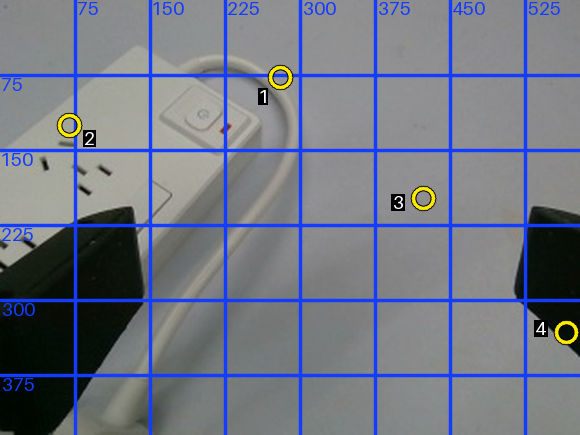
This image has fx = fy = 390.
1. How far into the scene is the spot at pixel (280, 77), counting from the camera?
Around 9.8 inches.
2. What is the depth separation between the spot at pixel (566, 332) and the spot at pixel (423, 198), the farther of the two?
My estimate is 5.7 inches.
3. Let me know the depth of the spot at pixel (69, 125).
Depth: 7.6 inches.
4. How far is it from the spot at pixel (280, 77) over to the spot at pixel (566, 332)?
That's roughly 8.4 inches.
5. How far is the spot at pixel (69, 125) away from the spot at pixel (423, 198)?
The distance is about 7.5 inches.
